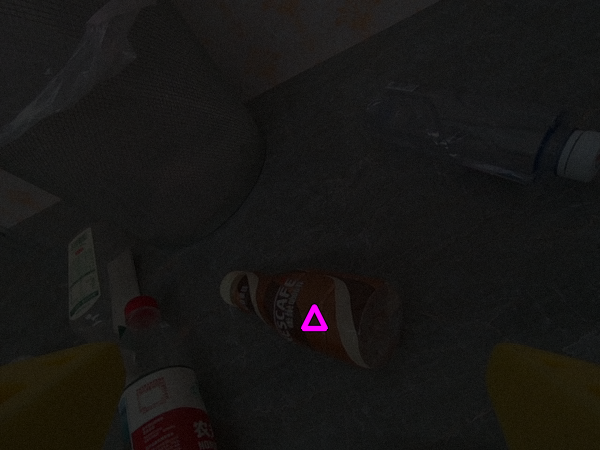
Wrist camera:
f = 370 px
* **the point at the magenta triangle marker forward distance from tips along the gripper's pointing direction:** 12.0 cm.
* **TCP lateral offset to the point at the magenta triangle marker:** 0.7 cm right.
